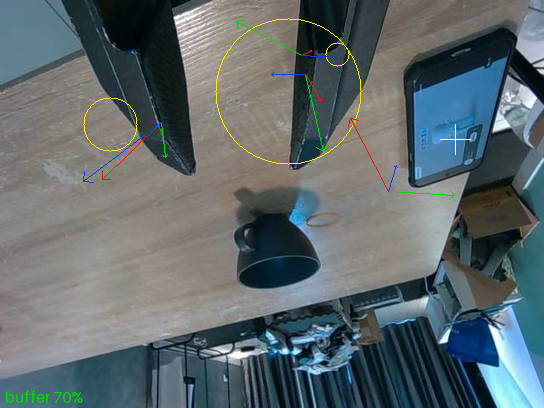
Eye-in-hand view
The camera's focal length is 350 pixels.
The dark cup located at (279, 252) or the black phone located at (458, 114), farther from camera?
the dark cup

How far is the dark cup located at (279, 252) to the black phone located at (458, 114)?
20.5 centimeters

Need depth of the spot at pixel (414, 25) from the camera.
22.8 centimeters

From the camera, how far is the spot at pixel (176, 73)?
8.3 centimeters

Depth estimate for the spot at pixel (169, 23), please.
7.6 centimeters

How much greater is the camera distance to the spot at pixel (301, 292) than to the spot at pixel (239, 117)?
40.6 centimeters

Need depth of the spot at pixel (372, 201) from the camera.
42.1 centimeters

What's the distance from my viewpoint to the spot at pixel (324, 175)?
35.7 centimeters

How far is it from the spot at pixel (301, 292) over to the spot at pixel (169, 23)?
64.6 centimeters

